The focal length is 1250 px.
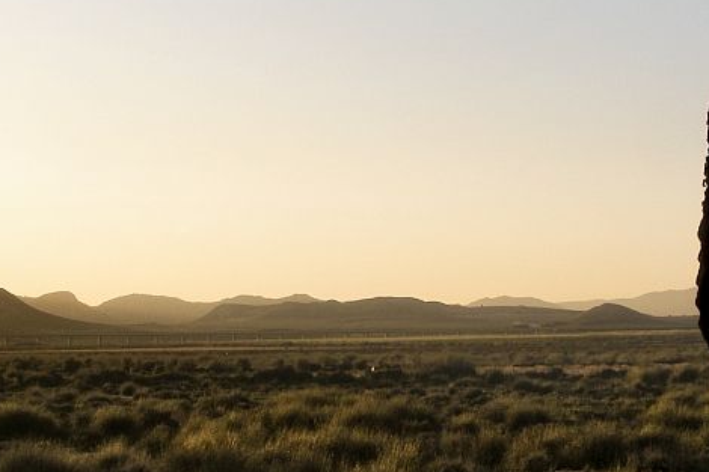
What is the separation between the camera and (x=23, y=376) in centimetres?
5367

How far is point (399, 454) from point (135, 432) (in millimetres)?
9429

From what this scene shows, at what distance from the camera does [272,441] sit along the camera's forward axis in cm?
2267

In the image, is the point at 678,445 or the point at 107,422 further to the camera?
the point at 107,422

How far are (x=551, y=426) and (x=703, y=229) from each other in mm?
22563

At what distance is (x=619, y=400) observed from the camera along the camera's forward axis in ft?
122

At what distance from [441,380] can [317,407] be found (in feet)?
72.8

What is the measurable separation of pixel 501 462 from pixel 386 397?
51.6 ft

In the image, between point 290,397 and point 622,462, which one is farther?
point 290,397

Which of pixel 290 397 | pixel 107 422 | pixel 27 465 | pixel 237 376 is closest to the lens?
pixel 27 465

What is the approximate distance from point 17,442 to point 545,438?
34.3 feet

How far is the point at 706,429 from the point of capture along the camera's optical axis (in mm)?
24491

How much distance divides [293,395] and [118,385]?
17961mm

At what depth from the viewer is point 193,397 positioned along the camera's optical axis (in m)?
41.4

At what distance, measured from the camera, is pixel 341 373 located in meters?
58.5

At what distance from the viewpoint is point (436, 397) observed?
4010 cm

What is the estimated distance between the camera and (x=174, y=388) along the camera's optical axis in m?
47.5

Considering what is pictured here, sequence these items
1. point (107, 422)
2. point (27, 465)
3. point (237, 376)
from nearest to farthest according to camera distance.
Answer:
point (27, 465) → point (107, 422) → point (237, 376)

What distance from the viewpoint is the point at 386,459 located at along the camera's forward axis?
1890 centimetres

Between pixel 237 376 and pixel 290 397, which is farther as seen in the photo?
pixel 237 376

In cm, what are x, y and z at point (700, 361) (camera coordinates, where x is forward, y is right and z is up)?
(6513, 1786, -646)

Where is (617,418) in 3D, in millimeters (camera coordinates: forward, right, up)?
(29325, 6118, -4248)

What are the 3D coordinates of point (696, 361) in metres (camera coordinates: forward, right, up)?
(65.38, 17.69, -6.49)
